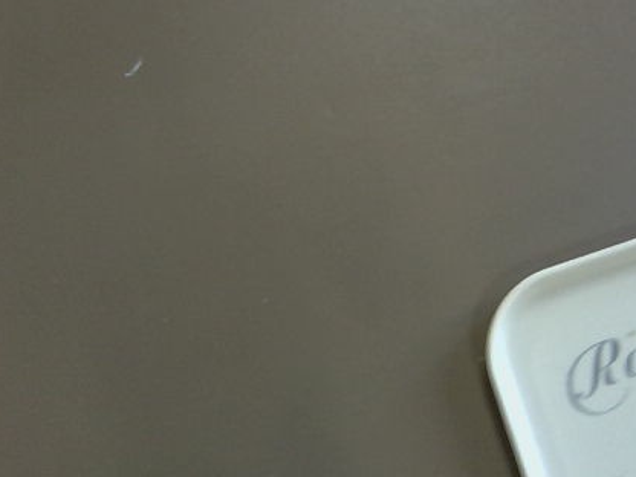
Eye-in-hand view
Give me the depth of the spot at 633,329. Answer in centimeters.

The spot at 633,329 is at a depth of 28.8cm.

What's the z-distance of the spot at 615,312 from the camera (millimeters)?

From the viewpoint of this photo, the spot at 615,312 is 290mm away.

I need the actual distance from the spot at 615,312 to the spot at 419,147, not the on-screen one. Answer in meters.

Going straight from the spot at 615,312 to the spot at 419,147 covers 0.111m.

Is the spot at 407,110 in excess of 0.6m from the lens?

no

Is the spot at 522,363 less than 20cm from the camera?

no

